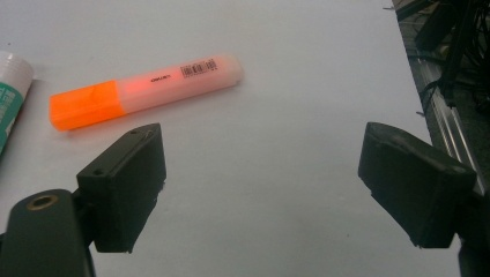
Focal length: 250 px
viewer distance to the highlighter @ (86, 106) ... 15.0 cm
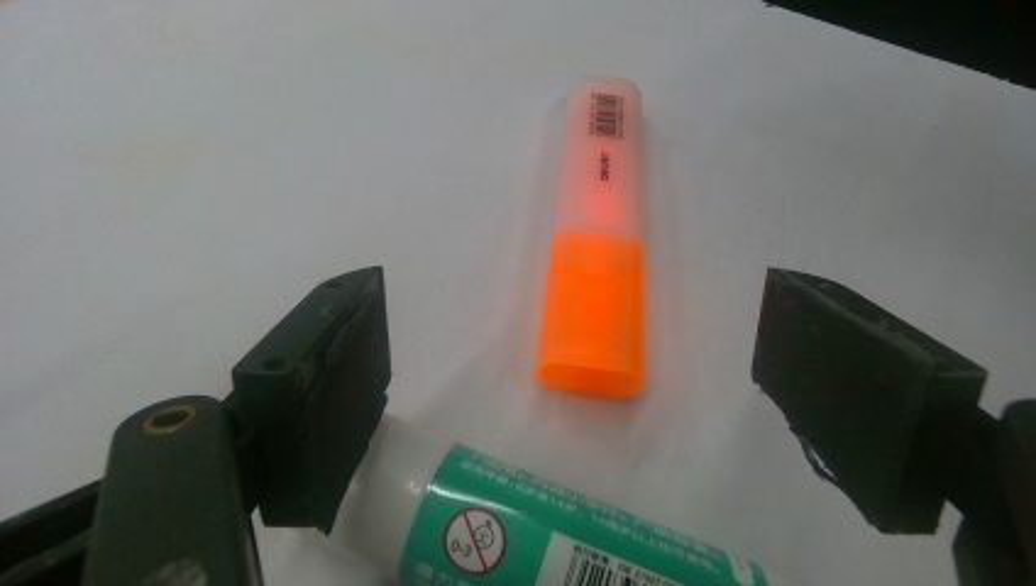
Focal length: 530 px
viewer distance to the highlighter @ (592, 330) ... 12.0 cm
